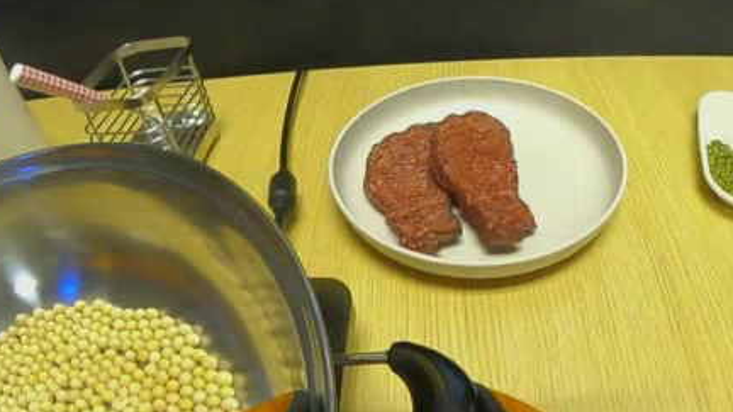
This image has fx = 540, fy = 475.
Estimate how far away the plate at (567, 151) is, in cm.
38.0
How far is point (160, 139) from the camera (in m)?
0.40
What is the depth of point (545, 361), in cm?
27.5
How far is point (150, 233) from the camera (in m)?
0.21
